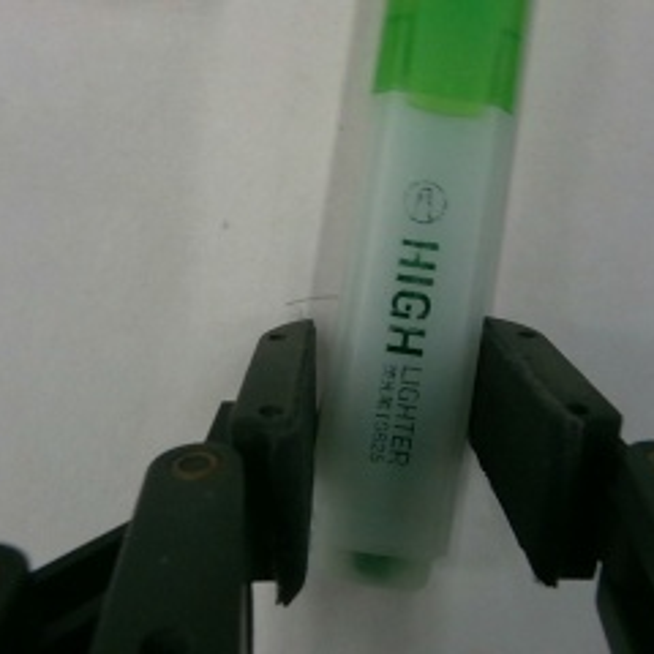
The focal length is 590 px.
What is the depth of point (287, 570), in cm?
6.8
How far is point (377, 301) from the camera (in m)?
0.098
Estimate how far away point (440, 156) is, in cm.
9.6
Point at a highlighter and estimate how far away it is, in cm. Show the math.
Location: (431, 216)
Edge pixels: (348, 276), (488, 298)
Apparent size = √((488 − 348)² + (298 − 276)²) = 142 px
Actual size ≈ 2.3 cm
Depth = focal length × actual size / apparent size = 590 × 2.3 / 142 = 9.6 cm
